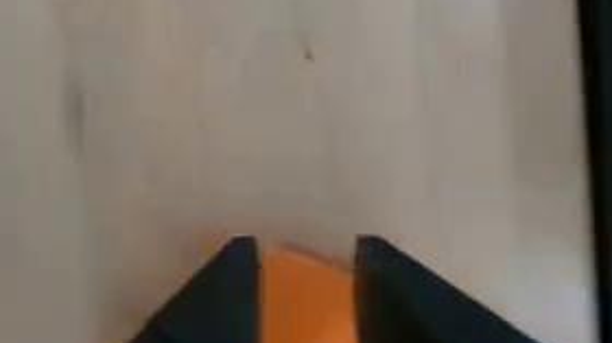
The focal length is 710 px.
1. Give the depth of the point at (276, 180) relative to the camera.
~28.9 centimeters
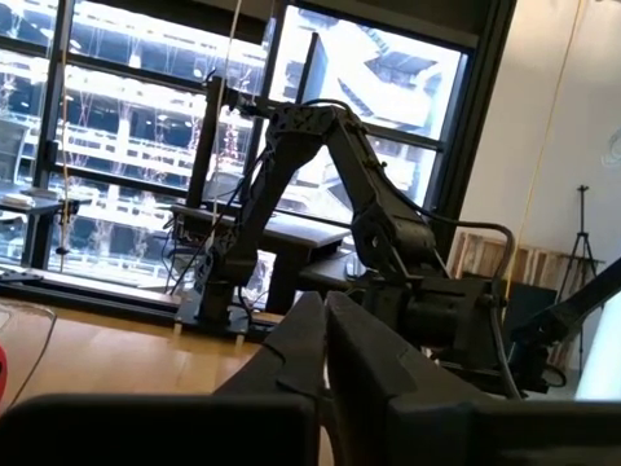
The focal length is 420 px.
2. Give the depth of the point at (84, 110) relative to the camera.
~231.6 centimeters
